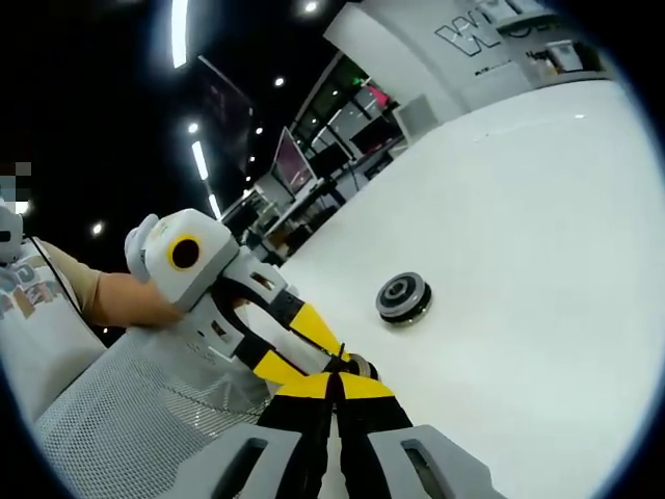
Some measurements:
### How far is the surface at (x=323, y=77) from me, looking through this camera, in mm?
Approximately 2558 millimetres.

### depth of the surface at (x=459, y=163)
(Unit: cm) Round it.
Around 32 centimetres.

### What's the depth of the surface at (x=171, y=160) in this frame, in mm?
2140 millimetres.

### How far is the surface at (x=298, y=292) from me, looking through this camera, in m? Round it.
The depth is 0.37 metres.

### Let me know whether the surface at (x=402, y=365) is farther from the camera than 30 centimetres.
no

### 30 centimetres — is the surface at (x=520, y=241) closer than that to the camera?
yes

